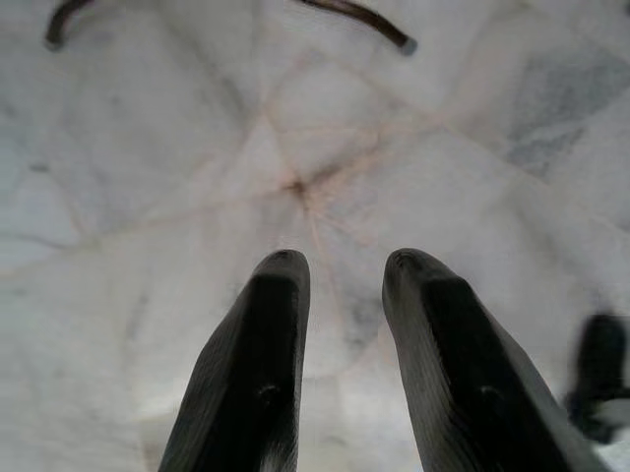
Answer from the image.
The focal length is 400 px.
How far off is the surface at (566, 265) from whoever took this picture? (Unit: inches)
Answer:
25.3 in.
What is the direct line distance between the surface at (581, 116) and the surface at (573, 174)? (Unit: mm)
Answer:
That's roughly 106 mm.
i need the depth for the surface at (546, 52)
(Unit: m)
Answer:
Depth: 0.716 m.
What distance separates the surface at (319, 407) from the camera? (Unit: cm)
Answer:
Estimated at 65.2 cm.
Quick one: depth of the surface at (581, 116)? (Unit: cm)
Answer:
I'd say 67.4 cm.
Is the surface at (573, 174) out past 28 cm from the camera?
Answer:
yes
